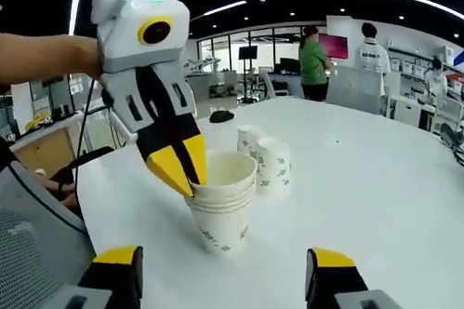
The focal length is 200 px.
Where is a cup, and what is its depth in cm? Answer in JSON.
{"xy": [274, 165], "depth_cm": 29.0}
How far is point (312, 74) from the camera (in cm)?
200.9
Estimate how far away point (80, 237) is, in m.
0.22
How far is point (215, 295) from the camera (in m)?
0.17
